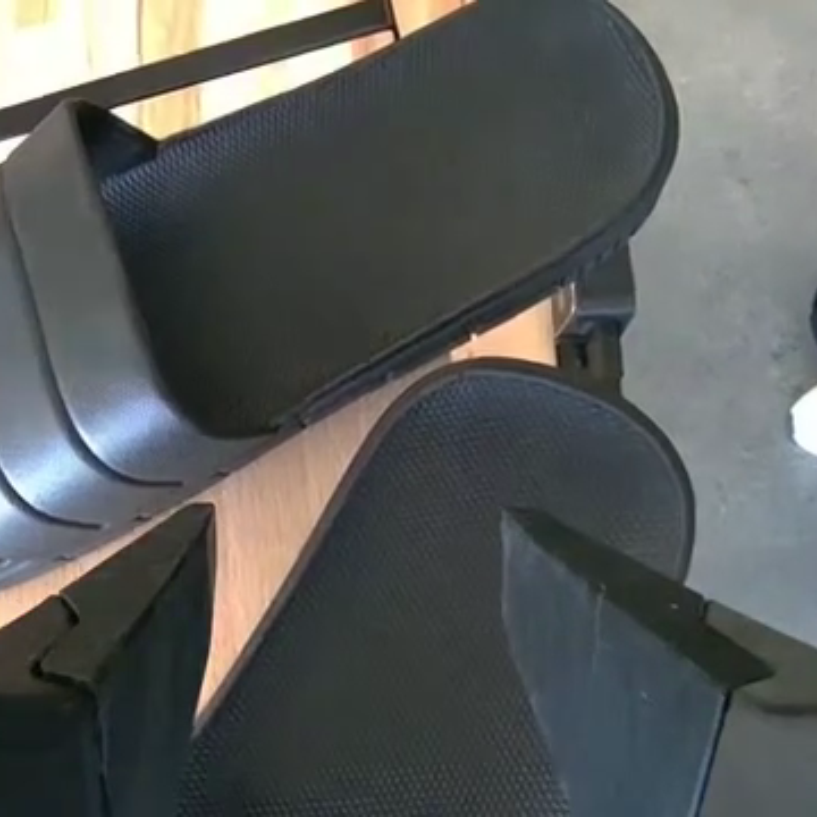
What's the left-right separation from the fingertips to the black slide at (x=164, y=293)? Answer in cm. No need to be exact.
I'd say 6 centimeters to the left.
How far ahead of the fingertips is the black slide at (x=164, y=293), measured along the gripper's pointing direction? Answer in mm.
Estimated 145 millimeters.
